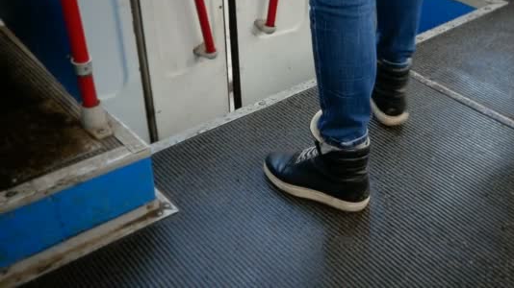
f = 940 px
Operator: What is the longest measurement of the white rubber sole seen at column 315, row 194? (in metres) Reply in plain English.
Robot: Lengthwise, the white rubber sole seen at column 315, row 194 comes in at around 0.26 m.
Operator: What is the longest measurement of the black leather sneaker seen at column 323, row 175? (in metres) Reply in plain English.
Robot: Lengthwise, the black leather sneaker seen at column 323, row 175 comes in at around 0.26 m.
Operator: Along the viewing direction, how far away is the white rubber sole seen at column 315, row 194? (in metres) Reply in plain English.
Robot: The camera is separated from the white rubber sole seen at column 315, row 194 by 2.34 m.
